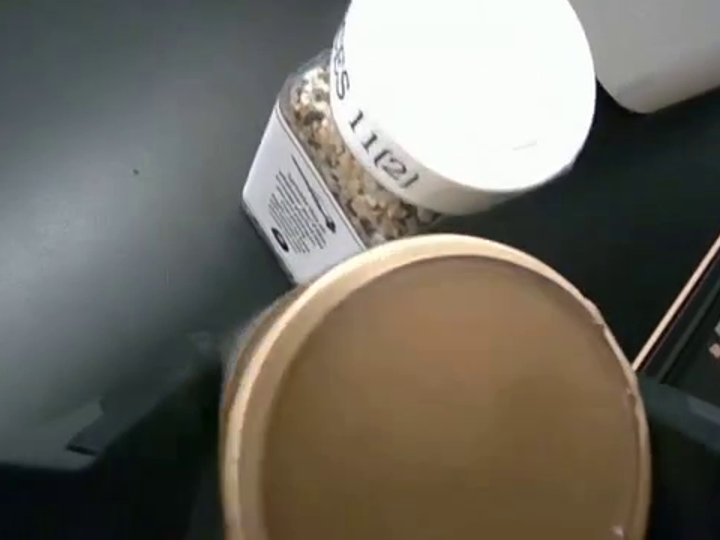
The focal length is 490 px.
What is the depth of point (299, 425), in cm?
6.2
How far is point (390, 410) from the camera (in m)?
0.065
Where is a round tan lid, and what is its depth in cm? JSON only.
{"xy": [435, 417], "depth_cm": 6.6}
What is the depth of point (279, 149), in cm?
11.1
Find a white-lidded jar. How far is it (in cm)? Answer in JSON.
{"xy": [429, 120], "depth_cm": 7.4}
